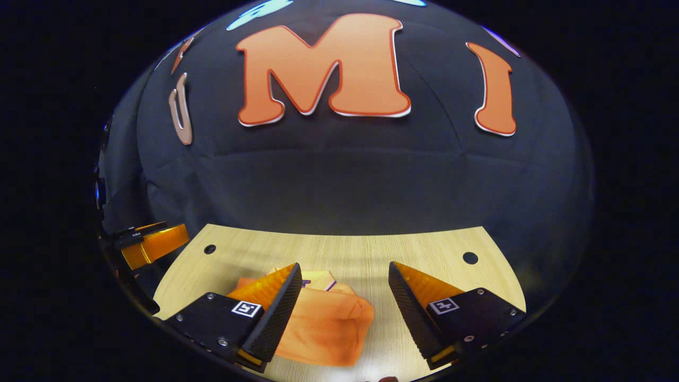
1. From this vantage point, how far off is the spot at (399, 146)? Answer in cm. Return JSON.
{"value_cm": 31}
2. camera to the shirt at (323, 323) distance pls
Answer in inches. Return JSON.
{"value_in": 10}
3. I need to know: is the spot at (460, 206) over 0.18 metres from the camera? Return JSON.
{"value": true}
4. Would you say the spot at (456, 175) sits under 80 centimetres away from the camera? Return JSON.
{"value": true}
